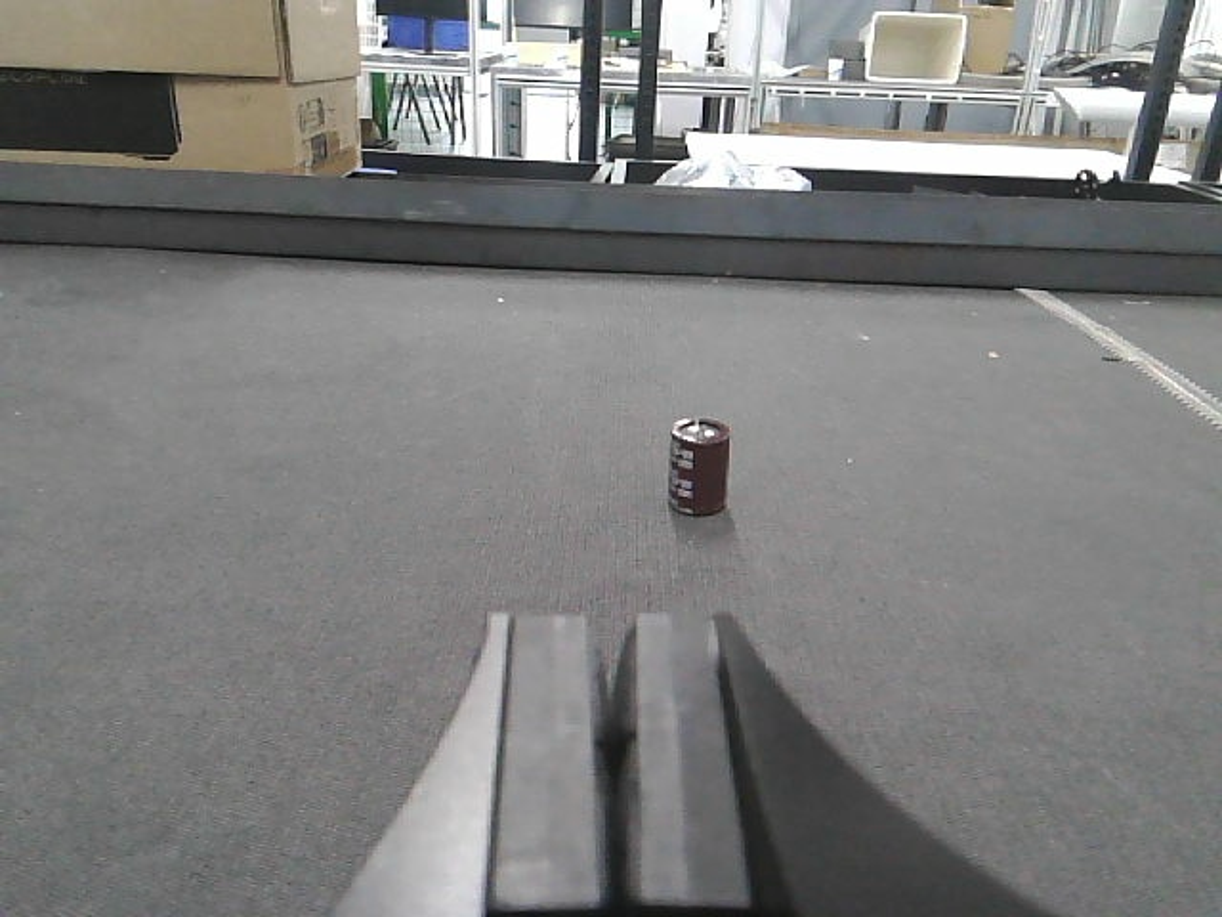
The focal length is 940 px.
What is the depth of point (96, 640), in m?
0.365
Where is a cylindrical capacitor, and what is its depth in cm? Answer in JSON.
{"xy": [697, 467], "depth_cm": 45.9}
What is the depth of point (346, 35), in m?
1.039
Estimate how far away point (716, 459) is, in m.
0.460
